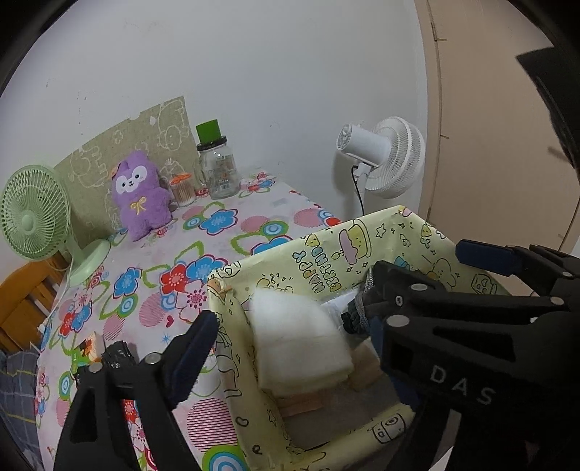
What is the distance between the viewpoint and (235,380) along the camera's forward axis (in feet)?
0.34

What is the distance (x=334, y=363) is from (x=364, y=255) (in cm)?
11.0

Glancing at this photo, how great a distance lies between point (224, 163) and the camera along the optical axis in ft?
1.51

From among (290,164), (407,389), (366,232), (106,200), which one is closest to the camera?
(407,389)

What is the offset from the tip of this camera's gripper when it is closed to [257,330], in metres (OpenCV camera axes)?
(-0.026, 0.022, 0.027)

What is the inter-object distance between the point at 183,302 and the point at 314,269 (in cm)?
19.4

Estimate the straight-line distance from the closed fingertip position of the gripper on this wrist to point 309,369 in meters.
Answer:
0.05

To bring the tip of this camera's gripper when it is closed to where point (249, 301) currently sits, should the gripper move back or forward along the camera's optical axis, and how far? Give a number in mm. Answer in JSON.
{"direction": "forward", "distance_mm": 60}

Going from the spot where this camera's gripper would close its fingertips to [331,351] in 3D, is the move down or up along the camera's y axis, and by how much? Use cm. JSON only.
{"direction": "down", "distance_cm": 3.5}

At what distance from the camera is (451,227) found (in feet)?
3.23

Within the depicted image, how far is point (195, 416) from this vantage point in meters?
0.16

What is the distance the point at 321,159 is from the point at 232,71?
430 millimetres

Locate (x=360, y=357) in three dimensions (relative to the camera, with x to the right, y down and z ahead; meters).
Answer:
(0.052, 0.080, 0.153)

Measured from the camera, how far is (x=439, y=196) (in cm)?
97.3

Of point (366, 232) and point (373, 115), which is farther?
point (373, 115)

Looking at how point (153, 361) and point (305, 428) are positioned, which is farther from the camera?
point (305, 428)

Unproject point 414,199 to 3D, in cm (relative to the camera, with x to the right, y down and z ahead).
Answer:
(69.0, -30.8, 110.4)

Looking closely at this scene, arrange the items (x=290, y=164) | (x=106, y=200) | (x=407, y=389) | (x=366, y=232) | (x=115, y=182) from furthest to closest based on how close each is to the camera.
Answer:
(x=290, y=164), (x=106, y=200), (x=115, y=182), (x=366, y=232), (x=407, y=389)

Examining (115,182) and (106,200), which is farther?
(106,200)

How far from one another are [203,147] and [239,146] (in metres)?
0.18

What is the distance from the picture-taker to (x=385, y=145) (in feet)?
1.93

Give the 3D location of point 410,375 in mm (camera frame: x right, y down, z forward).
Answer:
(38, 39, 56)

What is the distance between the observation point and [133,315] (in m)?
0.27

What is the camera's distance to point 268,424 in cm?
10.0

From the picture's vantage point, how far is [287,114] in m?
0.59

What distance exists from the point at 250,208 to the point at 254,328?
1.064ft

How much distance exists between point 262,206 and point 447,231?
3.579 ft
